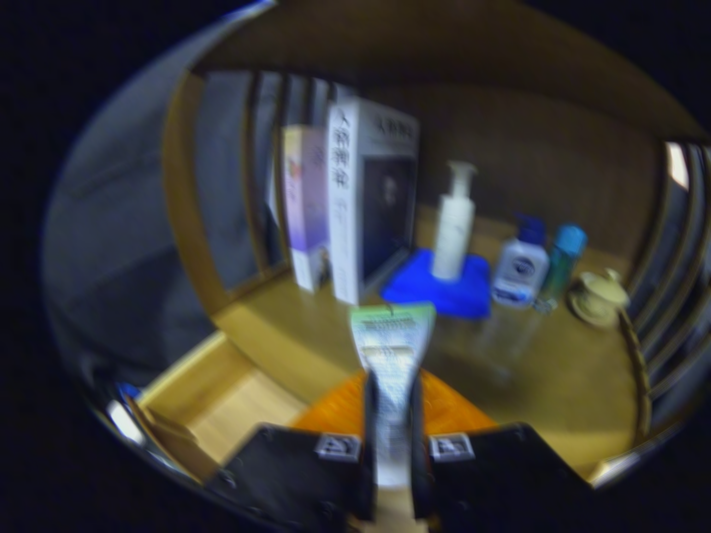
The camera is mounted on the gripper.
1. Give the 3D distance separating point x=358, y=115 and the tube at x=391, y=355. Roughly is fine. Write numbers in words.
twenty-three centimetres
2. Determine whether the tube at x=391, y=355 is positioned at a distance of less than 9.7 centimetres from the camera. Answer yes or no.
no
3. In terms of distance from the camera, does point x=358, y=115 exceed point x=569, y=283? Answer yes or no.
no
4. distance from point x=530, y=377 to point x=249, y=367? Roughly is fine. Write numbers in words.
thirty-six centimetres
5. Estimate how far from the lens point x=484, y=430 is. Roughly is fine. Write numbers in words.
six centimetres
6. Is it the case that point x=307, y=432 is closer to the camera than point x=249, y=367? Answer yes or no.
yes
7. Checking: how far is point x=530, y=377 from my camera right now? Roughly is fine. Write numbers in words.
seventeen centimetres
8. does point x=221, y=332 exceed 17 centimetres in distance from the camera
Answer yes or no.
yes
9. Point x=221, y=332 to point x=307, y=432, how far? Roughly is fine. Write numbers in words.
twenty-seven centimetres
